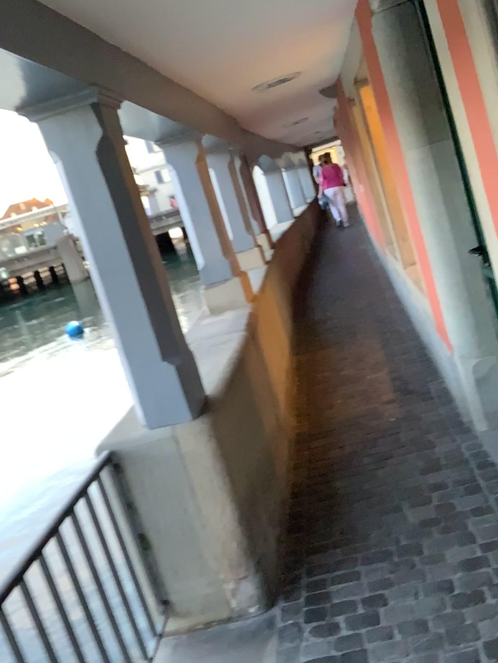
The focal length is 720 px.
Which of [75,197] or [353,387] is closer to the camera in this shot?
[75,197]

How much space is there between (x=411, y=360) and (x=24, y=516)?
3283mm

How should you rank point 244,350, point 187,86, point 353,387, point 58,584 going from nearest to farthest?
point 58,584 < point 244,350 < point 187,86 < point 353,387

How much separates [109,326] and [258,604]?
1139 millimetres

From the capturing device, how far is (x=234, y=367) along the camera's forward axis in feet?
10.5

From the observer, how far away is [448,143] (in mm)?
3032

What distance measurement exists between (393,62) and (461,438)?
5.71 ft

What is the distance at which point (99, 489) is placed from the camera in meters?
2.34

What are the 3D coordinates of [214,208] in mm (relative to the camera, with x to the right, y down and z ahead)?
(-220, -783, 4556)

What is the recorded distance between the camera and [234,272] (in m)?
4.58

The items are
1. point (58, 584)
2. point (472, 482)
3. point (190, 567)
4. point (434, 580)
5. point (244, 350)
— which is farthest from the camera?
point (244, 350)

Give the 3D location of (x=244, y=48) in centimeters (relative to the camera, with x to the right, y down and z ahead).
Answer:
(-2, -135, 341)

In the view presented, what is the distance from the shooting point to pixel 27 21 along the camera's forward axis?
172 centimetres

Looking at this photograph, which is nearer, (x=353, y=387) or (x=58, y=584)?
(x=58, y=584)

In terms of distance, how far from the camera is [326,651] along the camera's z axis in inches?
89.8

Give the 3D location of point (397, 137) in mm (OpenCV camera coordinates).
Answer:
(672, -882, 3266)

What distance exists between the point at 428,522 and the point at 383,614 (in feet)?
1.80

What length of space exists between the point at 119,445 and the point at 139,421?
11 centimetres

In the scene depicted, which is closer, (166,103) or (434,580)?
(434,580)

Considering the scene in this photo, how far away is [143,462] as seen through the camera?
2543 mm

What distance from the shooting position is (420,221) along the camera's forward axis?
3425 mm

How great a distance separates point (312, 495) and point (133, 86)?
196 cm

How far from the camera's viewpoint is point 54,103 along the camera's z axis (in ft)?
7.22
